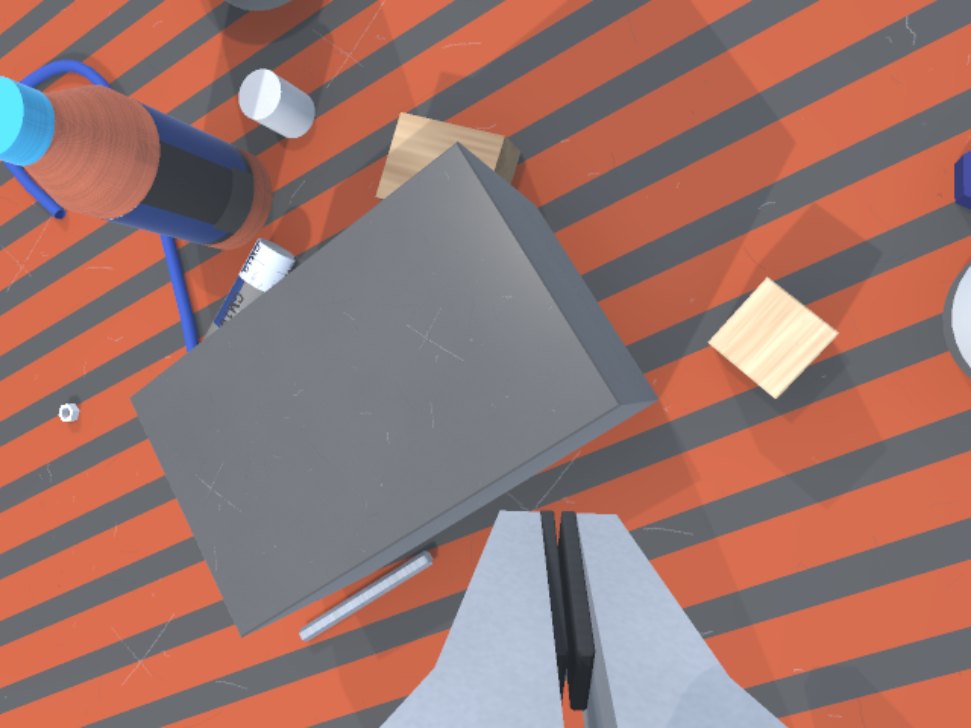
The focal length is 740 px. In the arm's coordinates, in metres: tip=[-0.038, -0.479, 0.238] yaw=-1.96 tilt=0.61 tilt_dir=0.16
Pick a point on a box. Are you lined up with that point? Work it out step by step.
Box: at (386, 390)
Going straight down, the gripper lands at: (693, 430)
Gap right in the picture ≈ -0.096 m
Gap up in the picture ≈ 0.015 m
Picture right, in the arm's axes = (cos(yaw), sin(yaw)) = (cos(-1.96), sin(-1.96)) = (-0.379, -0.925)
Picture up, in the arm's axes = (-sin(yaw), cos(yaw)) = (0.925, -0.379)
Move = gap right × picture right + gap up × picture up = -0.096 × (-0.379, -0.925) + 0.015 × (0.925, -0.379) = (0.050, 0.083) m
Goal = tip + move = (-0.038, -0.479) + (0.050, 0.083) = (0.012, -0.396) m
Distance to move = √(0.050² + 0.083²) = 0.097 m
Lined up (within 0.02 m)? 0.097 ≥ 0.02, so no
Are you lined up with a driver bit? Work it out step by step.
Driver bit: at (366, 595)
Going straight down, the gripper lands at: (693, 430)
Gap right in the picture ≈ -0.150 m
Gap up in the picture ≈ -0.087 m
Picture right, in the arm's axes = (cos(yaw), sin(yaw)) = (cos(-1.96), sin(-1.96)) = (-0.379, -0.925)
Picture up, in the arm's axes = (-sin(yaw), cos(yaw)) = (0.925, -0.379)
Move = gap right × picture right + gap up × picture up = -0.150 × (-0.379, -0.925) + (-0.087) × (0.925, -0.379) = (-0.024, 0.172) m
Goal = tip + move = (-0.038, -0.479) + (-0.024, 0.172) = (-0.062, -0.307) m
Distance to move = √((-0.024)² + 0.172²) = 0.174 m
Lined up (within 0.02 m)? 0.174 ≥ 0.02, so no
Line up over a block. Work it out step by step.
Block: at (773, 337)
Going straight down, the gripper lands at: (693, 430)
Gap right in the picture ≈ 0.030 m
Gap up in the picture ≈ 0.038 m
Picture right, in the arm's axes = (cos(yaw), sin(yaw)) = (cos(-1.96), sin(-1.96)) = (-0.379, -0.925)
Picture up, in the arm's axes = (-sin(yaw), cos(yaw)) = (0.925, -0.379)
Move = gap right × picture right + gap up × picture up = 0.030 × (-0.379, -0.925) + 0.038 × (0.925, -0.379) = (0.024, -0.042) m
Goal = tip + move = (-0.038, -0.479) + (0.024, -0.042) = (-0.014, -0.521) m
Distance to move = √(0.024² + (-0.042)²) = 0.048 m
Lined up already (within 0.02 m)? 0.048 ≥ 0.02, so no
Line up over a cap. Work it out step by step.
Cap: at (276, 103)
Going straight down, the gripper lands at: (693, 430)
Gap right in the picture ≈ -0.195 m
Gap up in the picture ≈ 0.148 m
Picture right, in the arm's axes = (cos(yaw), sin(yaw)) = (cos(-1.96), sin(-1.96)) = (-0.379, -0.925)
Picture up, in the arm's axes = (-sin(yaw), cos(yaw)) = (0.925, -0.379)
Move = gap right × picture right + gap up × picture up = -0.195 × (-0.379, -0.925) + 0.148 × (0.925, -0.379) = (0.211, 0.124) m
Goal = tip + move = (-0.038, -0.479) + (0.211, 0.124) = (0.173, -0.355) m
Distance to move = √(0.211² + 0.124²) = 0.245 m
Lined up already (within 0.02 m)? 0.245 ≥ 0.02, so no
